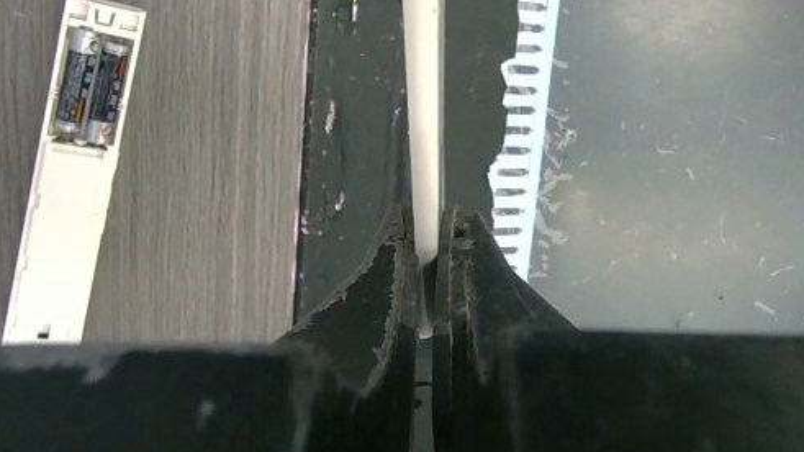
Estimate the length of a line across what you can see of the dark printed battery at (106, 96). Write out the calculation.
Physical span: about 4.1 cm
Opposite edges: (97, 142), (118, 43)
Apparent span = sqrt((118 - 97)^2 + (142 - 43)^2) = 101 px
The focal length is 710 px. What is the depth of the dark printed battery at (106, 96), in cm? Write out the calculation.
Distance = focal length * physical span / apparent span = 710 * 4.1 / 101 = 28.8 cm
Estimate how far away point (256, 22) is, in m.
0.32
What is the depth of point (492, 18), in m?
0.36
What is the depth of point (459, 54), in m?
0.36
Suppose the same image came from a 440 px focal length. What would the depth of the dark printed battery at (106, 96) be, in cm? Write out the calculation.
Distance = focal length * physical span / apparent span = 440 * 4.1 / 101 = 17.9 cm
